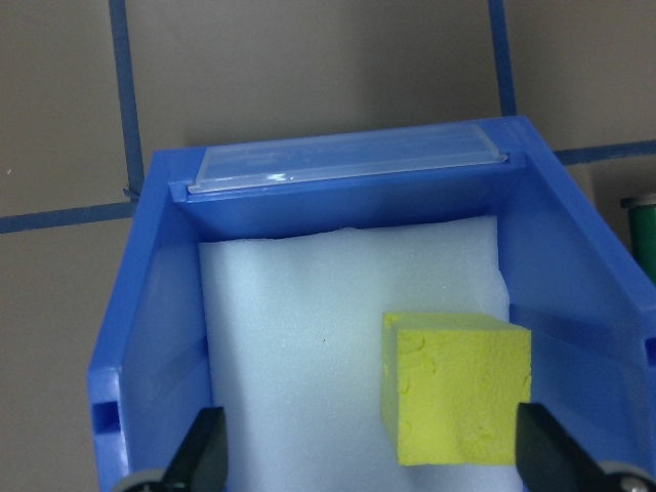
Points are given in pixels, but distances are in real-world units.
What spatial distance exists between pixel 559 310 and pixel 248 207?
0.513ft

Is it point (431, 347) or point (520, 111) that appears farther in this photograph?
point (520, 111)

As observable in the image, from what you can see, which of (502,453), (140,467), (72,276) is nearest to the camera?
(140,467)

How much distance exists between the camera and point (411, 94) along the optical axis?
0.299 metres

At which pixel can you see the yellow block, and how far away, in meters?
[456, 391], 0.209 meters

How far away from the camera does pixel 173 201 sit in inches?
9.04

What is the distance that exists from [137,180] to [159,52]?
8.1 centimetres

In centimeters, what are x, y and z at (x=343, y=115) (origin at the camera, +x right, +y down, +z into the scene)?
(0.7, -8.2, 29.8)

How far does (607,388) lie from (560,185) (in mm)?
88

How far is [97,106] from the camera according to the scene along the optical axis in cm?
29.6

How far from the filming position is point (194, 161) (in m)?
0.241

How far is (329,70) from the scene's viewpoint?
0.298 metres

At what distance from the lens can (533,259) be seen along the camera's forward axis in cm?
23.4

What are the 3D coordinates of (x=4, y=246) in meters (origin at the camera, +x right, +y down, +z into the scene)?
(-0.205, 0.000, 0.296)

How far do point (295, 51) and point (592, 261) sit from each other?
8.29 inches

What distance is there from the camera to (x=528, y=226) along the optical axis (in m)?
0.235

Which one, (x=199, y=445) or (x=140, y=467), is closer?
(x=199, y=445)

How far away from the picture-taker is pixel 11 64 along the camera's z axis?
295 mm
